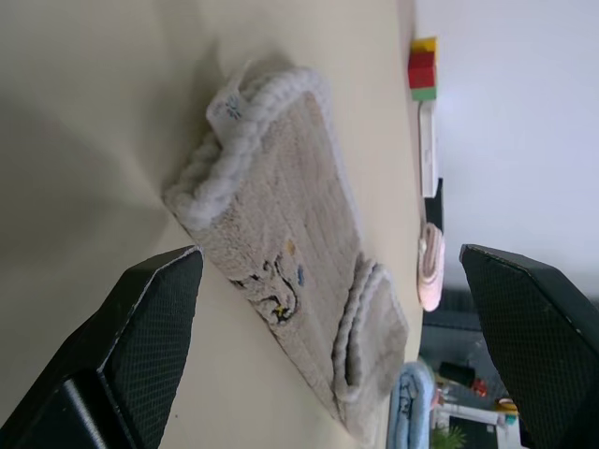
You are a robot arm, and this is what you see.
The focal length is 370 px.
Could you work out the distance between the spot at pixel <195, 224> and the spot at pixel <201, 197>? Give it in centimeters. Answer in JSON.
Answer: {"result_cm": 0.8}
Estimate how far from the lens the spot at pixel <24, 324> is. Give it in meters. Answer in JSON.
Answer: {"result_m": 0.069}
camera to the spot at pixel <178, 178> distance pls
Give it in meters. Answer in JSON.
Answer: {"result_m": 0.106}
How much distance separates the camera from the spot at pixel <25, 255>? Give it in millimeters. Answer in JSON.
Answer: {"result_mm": 69}
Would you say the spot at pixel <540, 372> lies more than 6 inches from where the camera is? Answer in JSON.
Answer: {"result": false}
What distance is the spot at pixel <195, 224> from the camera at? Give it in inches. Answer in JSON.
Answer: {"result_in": 4.3}
